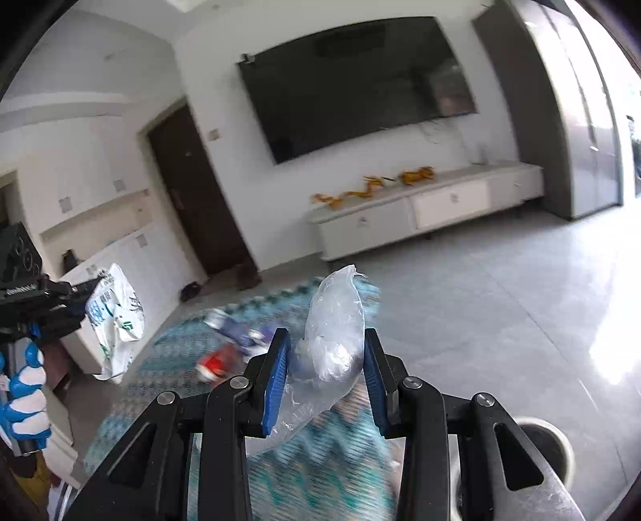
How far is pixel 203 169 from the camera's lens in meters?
2.237

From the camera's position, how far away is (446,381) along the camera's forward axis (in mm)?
702

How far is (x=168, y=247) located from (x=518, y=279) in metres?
3.095

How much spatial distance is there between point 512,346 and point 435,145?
1459mm

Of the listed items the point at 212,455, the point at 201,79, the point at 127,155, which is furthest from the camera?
the point at 127,155

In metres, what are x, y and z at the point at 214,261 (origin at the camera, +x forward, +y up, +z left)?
(2.713, 0.141, 1.307)

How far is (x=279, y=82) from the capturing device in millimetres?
1303

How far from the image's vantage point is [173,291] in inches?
92.37

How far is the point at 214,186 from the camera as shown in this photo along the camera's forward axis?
2.306m

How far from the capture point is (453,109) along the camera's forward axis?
1.321 m

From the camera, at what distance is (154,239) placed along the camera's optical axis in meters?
2.192

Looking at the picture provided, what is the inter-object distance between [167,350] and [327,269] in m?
1.306

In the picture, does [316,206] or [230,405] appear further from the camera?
[316,206]

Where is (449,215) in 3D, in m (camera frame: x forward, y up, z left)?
(1.464, 0.385, -0.823)

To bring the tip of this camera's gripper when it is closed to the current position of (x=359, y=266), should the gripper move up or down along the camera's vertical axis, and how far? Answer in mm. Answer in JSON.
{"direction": "up", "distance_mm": 82}

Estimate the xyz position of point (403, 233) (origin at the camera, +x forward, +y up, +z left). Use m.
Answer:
(1.541, 0.255, -0.507)

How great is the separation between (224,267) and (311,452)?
2786 mm

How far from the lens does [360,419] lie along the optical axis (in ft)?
0.826

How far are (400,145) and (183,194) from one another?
230.4 cm

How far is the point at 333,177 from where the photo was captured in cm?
164.7

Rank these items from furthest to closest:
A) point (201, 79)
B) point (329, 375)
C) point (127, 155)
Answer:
point (127, 155) > point (201, 79) > point (329, 375)

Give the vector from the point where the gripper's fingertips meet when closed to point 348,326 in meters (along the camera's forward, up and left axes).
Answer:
(-0.017, 0.012, -0.010)

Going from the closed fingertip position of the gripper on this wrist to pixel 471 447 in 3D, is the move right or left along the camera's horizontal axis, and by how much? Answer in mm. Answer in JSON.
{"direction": "right", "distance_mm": 42}

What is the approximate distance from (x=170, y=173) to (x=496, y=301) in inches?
123.75

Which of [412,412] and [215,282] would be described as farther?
[215,282]

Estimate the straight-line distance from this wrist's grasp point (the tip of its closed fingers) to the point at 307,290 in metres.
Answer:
0.448

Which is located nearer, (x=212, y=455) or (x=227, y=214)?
(x=212, y=455)
